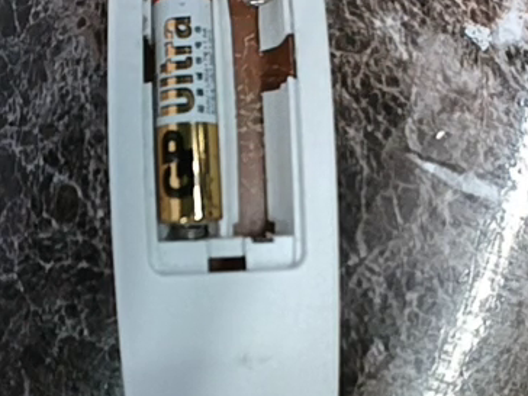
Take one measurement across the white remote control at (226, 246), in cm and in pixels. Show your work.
Physical span: about 3.5 cm
Edges: (113, 249), (338, 245)
Apparent span = sqrt((338 - 113)^2 + (249 - 245)^2) = 225 px
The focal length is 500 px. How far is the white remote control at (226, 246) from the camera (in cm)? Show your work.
Distance from the camera = focal length * physical span / apparent span = 500 * 3.5 / 225 = 7.8 cm
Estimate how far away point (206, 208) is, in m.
0.08
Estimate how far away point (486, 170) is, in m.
0.09
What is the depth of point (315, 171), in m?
0.08
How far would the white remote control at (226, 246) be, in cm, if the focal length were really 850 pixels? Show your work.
Distance from the camera = focal length * physical span / apparent span = 850 * 3.5 / 225 = 13.2 cm
